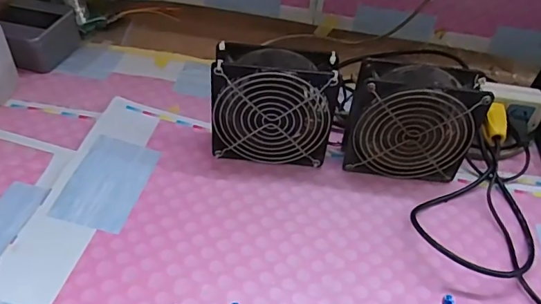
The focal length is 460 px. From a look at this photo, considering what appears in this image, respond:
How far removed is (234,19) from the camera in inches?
26.68

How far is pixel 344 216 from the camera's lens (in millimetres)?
451

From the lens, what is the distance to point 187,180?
469 mm

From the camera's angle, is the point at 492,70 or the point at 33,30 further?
the point at 492,70

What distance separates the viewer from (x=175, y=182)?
1.533ft

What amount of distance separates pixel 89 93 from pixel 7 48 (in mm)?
99

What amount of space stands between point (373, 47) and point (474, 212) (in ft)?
0.909

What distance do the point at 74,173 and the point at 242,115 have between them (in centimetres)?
17.8

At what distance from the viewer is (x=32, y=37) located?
0.549m

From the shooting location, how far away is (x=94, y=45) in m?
0.632

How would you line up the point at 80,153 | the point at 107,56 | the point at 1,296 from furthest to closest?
the point at 107,56
the point at 80,153
the point at 1,296

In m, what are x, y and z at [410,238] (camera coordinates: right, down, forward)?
(0.133, 0.082, 0.434)

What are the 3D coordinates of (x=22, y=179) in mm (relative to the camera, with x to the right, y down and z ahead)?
(-245, 27, 453)

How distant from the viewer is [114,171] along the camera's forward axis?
1.528 feet

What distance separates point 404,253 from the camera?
1.392 ft

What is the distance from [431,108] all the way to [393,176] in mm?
96

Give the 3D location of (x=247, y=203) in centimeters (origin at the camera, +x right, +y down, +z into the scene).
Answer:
(-2.3, 5.1, 45.5)

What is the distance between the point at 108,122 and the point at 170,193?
0.120 metres

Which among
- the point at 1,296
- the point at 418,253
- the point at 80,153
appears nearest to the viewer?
the point at 1,296

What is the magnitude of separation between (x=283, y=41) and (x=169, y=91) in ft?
0.630

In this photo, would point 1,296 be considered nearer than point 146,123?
Yes

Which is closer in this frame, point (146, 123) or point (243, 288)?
point (243, 288)

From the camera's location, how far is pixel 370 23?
0.647 metres
